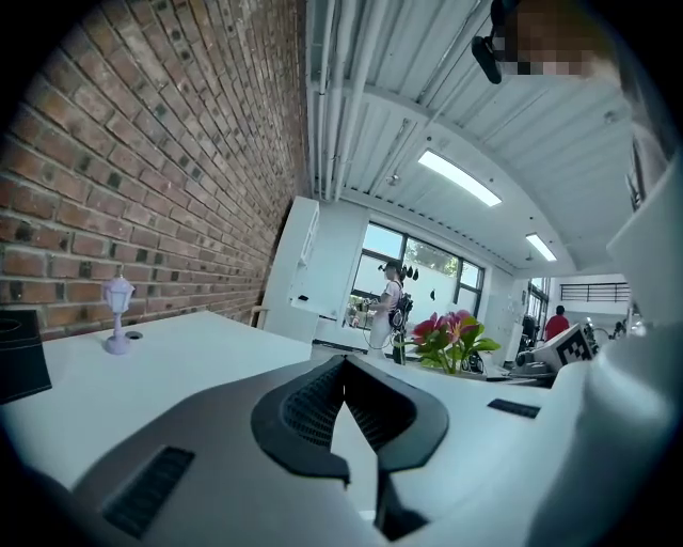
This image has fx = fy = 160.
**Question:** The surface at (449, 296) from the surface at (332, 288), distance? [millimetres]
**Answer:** roughly 2911 millimetres

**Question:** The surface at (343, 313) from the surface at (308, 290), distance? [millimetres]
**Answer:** roughly 730 millimetres

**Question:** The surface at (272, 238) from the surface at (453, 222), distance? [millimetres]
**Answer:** roughly 3459 millimetres

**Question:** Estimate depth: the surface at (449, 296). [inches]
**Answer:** roughly 137.1 inches

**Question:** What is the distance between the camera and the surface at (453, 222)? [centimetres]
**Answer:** roughly 294.0 centimetres

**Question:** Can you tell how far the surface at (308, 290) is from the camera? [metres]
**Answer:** roughly 2.690 metres

